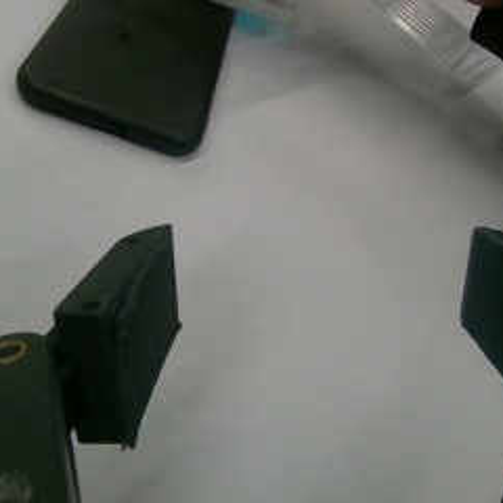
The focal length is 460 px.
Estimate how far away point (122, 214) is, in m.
0.17
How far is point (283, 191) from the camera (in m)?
0.22
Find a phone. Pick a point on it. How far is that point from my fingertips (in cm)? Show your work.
Where the fingertips would meet: at (315, 259), depth ≈ 11.2 cm
Phone: at (118, 72), depth ≈ 20.1 cm
Forward = object depth − fingertip depth = 20.1 − 11.2 = 8.9 cm
Right of the fingertips ≈ -7.9 cm
Down from the fingertips ≈ -8.2 cm
Distance = √(forward² + right² + down²) = √(8.9² + (-7.9)² + (-8.2)²) = 14.5 cm
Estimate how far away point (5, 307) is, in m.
0.14
